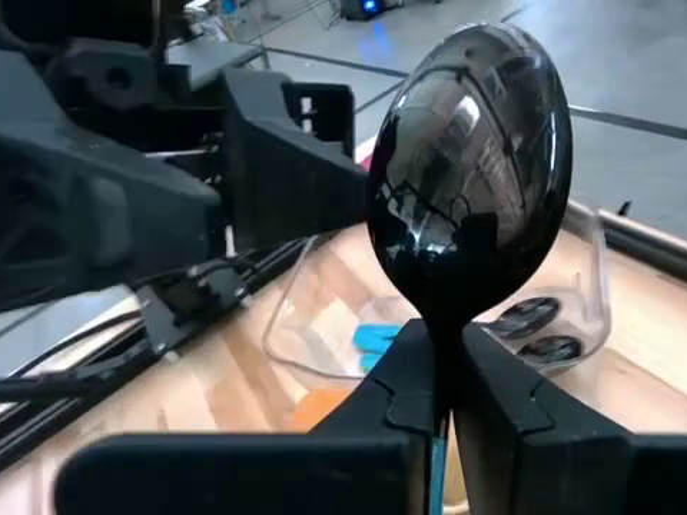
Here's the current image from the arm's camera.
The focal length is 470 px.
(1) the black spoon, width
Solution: 3.9cm
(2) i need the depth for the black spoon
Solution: 8.6cm
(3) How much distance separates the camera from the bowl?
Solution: 51.7cm
